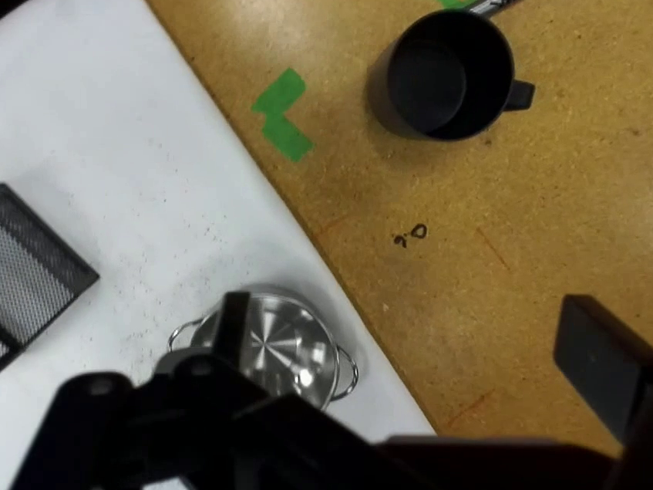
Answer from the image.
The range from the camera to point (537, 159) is 0.498 meters.
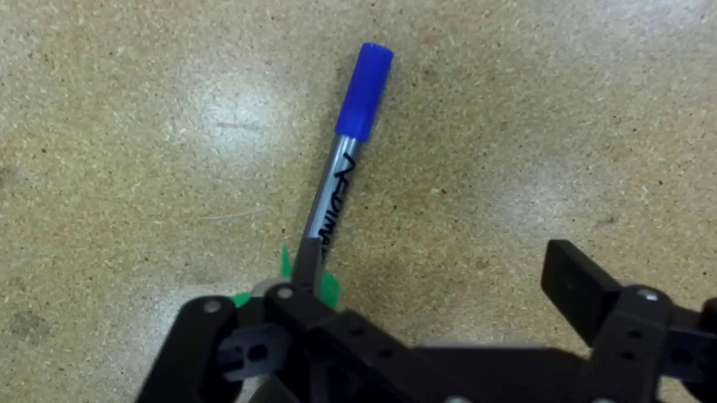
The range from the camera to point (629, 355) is 0.084 meters.
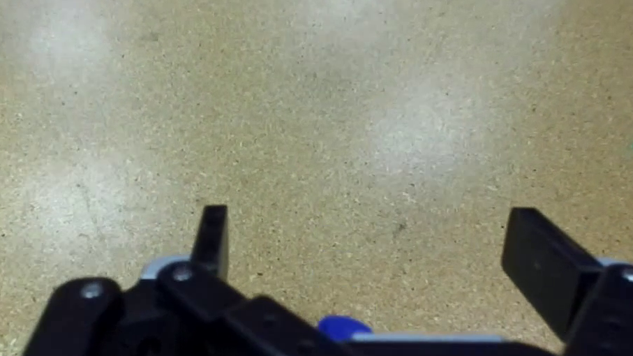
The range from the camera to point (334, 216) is 0.329 meters.
